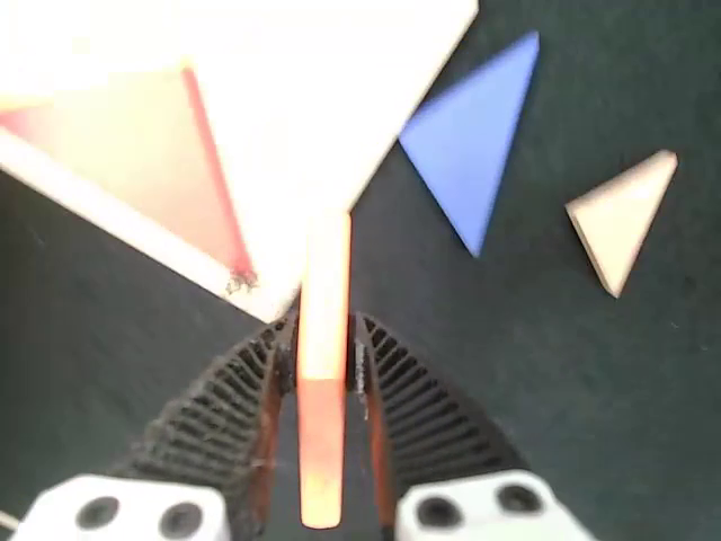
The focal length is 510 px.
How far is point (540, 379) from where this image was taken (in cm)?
20.7

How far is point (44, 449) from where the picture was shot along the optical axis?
222 mm

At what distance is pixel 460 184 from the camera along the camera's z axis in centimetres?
16.6

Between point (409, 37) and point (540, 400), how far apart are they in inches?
5.86

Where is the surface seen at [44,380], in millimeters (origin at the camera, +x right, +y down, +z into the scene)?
(-126, 48, 209)

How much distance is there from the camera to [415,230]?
182 millimetres

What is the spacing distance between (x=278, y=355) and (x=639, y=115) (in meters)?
0.140

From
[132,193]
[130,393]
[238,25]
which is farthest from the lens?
[130,393]

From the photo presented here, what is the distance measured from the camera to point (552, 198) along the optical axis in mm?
178

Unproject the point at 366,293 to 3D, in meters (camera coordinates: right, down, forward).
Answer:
(0.005, 0.012, 0.192)

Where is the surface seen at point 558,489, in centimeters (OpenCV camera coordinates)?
(9.1, 10.1, 23.0)

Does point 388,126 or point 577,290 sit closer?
point 388,126

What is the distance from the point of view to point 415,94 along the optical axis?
0.530ft

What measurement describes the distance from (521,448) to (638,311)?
0.249 ft

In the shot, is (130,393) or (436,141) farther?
(130,393)

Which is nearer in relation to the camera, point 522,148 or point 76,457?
point 522,148

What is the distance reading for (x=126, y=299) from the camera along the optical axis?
19.4 centimetres

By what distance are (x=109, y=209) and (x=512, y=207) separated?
141mm

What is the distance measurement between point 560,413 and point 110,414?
0.187 meters

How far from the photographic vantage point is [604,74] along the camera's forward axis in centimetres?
16.3

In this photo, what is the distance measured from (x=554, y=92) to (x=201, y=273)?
13.6cm

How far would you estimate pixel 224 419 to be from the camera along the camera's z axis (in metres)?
0.093

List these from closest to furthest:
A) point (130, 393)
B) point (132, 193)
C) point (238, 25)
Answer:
1. point (238, 25)
2. point (132, 193)
3. point (130, 393)
